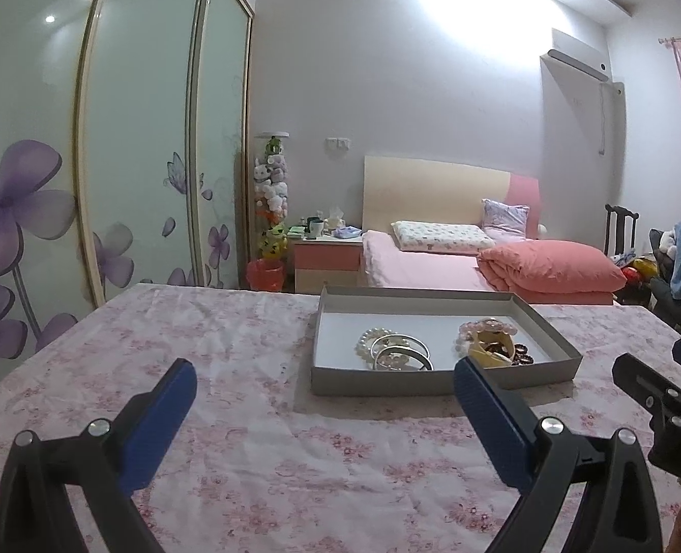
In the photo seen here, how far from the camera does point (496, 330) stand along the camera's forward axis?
1.153 ft

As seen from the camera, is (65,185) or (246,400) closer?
(246,400)

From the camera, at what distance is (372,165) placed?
2.154 metres

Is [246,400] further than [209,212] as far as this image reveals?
No

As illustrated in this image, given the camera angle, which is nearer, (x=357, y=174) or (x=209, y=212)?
(x=209, y=212)

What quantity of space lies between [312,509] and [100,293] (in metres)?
0.924

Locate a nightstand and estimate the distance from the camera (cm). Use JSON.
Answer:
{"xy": [328, 260], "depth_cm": 207.3}

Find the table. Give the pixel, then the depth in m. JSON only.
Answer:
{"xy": [250, 452], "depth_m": 0.217}

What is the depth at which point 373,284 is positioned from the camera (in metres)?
1.498

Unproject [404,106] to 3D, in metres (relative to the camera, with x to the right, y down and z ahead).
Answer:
(0.489, -1.262, 2.050)

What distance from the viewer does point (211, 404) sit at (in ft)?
0.868

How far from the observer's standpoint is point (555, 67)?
1.825m

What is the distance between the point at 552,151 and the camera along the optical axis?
6.852 ft

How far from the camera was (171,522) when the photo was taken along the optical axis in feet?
0.457

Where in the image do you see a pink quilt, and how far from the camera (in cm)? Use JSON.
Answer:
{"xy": [552, 263], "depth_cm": 115.5}

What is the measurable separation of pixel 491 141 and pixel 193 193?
2.161m

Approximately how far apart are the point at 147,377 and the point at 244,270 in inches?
82.59

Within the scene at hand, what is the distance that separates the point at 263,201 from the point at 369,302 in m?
1.815

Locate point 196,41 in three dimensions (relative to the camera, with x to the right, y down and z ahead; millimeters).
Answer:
(-719, -1201, 1128)

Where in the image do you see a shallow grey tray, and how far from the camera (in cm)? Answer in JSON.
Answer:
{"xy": [403, 383], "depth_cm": 28.6}

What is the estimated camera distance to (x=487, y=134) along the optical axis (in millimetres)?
2087
